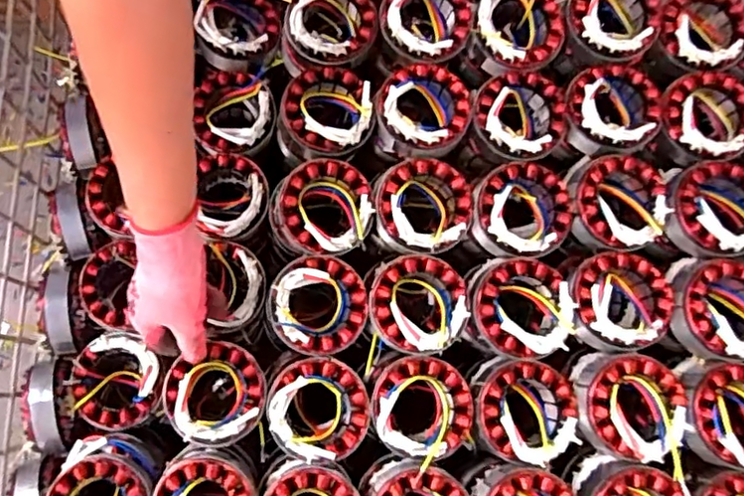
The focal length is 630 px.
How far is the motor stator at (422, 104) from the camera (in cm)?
59.0
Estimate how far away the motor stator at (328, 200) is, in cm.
58.6
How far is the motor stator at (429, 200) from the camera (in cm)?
58.0
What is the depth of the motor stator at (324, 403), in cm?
54.5
